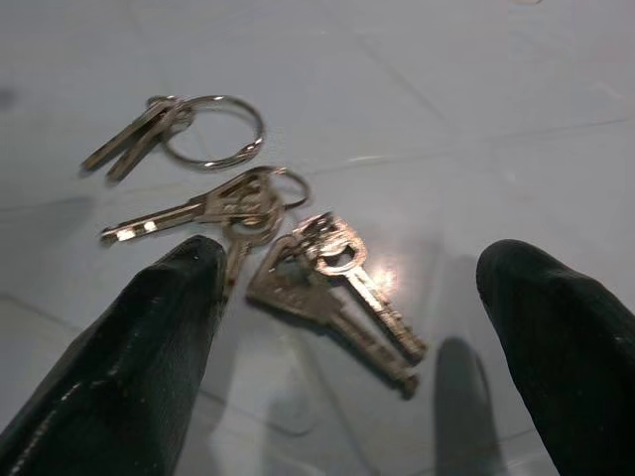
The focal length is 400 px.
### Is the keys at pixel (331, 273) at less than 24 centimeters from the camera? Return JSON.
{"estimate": true}

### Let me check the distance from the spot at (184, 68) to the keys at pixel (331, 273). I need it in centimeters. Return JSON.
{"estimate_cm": 13.0}

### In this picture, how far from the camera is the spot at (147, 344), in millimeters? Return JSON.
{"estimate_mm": 61}

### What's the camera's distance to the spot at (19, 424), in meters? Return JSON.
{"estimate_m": 0.052}

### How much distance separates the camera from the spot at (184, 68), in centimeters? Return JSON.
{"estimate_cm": 19.0}

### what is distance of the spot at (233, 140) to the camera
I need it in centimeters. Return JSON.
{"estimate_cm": 16.1}

